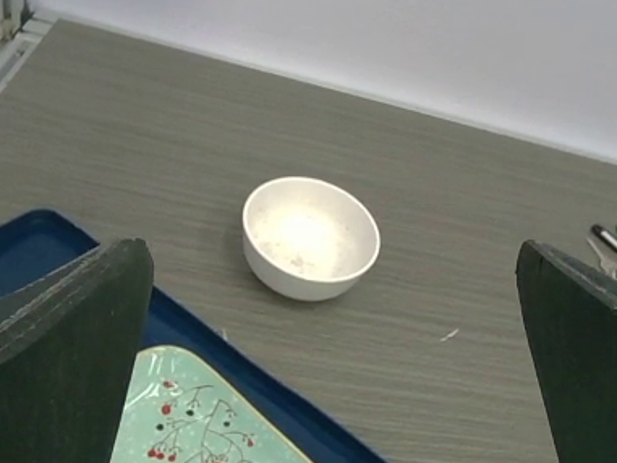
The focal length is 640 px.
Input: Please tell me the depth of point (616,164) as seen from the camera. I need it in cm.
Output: About 79.7 cm.
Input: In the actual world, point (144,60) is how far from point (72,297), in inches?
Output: About 24.2 in.
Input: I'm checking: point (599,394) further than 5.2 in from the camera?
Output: No.
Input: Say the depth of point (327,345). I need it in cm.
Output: About 48.8 cm.
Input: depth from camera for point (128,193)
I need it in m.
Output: About 0.542 m.
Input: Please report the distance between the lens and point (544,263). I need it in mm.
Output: About 130 mm.
